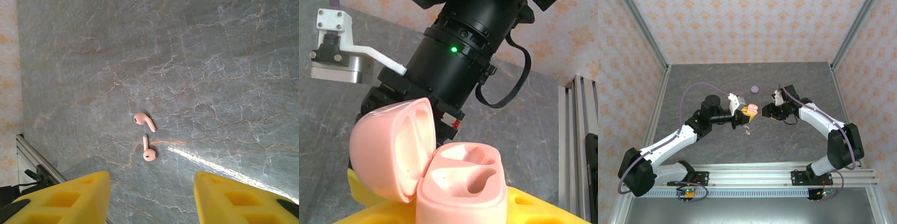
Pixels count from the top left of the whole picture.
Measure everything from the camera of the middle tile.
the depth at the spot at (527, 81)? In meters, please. That's 0.618 m.
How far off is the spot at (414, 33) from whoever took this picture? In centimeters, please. Approximately 67.1 cm.
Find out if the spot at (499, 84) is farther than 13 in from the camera Yes
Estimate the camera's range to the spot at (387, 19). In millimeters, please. The spot at (387, 19) sits about 759 mm away.
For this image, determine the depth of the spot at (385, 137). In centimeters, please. Maybe 5.8 cm.
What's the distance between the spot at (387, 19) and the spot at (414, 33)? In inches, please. Somewhere around 5.4 in.
